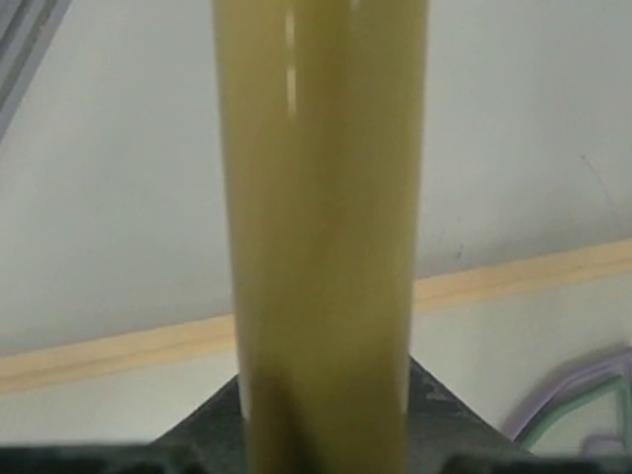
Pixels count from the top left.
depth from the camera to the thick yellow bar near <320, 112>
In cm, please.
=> 5.6 cm
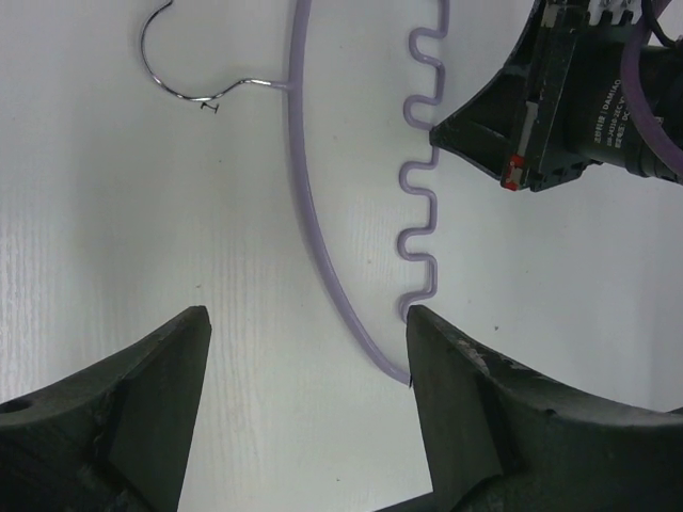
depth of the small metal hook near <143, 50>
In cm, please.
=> 23.7 cm
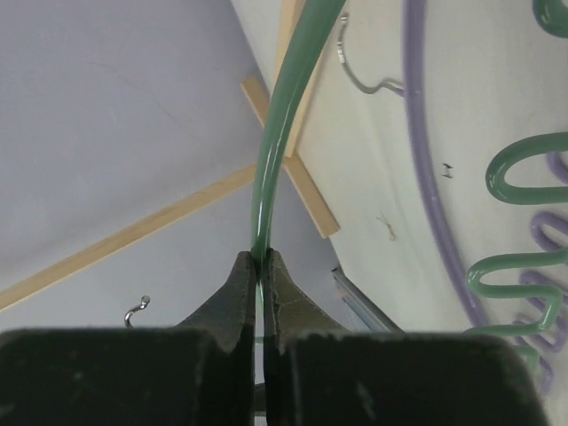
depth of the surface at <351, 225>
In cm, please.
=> 50.7 cm
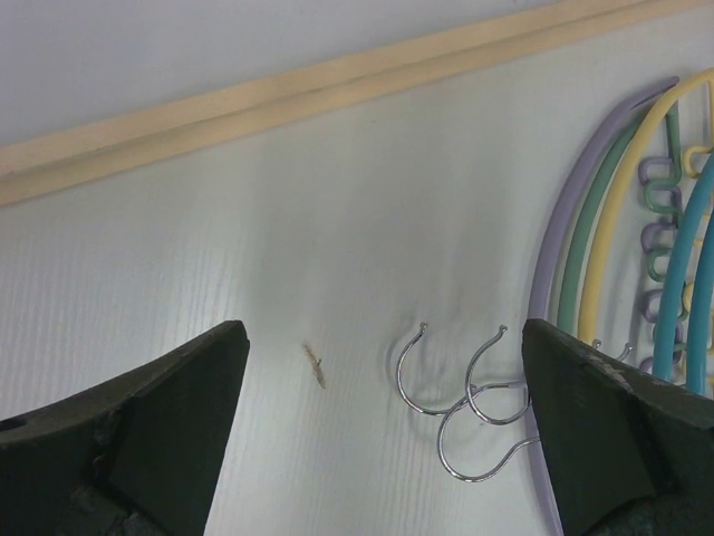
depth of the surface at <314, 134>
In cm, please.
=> 29.1 cm
